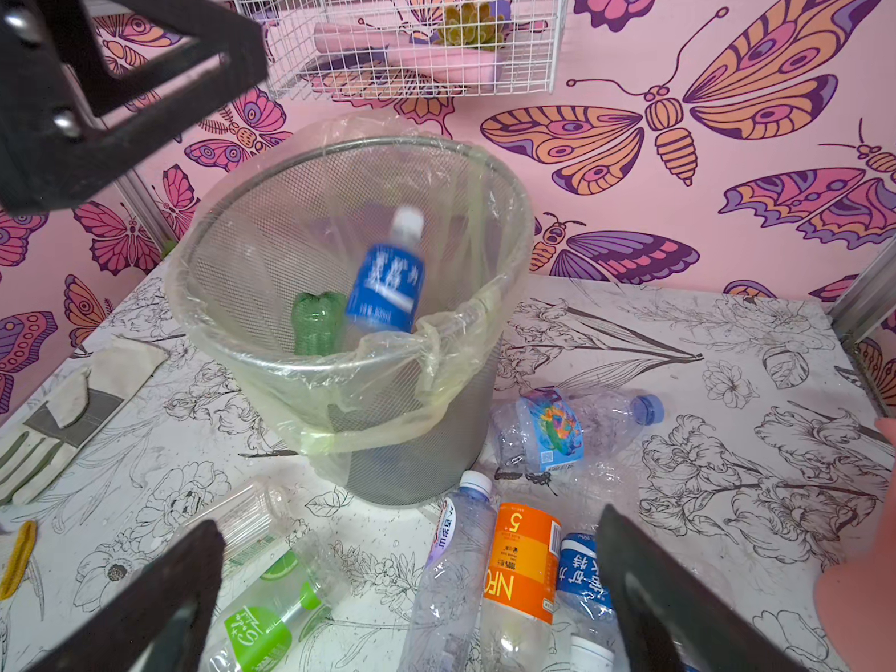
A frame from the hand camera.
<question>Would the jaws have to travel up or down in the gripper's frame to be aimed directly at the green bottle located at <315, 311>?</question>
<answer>Down</answer>
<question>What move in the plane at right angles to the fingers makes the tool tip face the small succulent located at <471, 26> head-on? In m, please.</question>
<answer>Right by 0.049 m, then up by 0.152 m</answer>
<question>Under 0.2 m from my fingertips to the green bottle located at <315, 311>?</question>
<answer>No</answer>
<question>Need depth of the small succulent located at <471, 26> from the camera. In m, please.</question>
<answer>0.326 m</answer>
